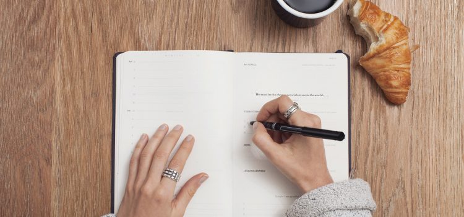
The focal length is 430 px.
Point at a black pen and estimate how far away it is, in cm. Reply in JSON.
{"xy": [304, 130], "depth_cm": 60.1}
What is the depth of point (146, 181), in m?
0.662
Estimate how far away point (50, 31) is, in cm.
72.3
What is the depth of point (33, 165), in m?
0.716
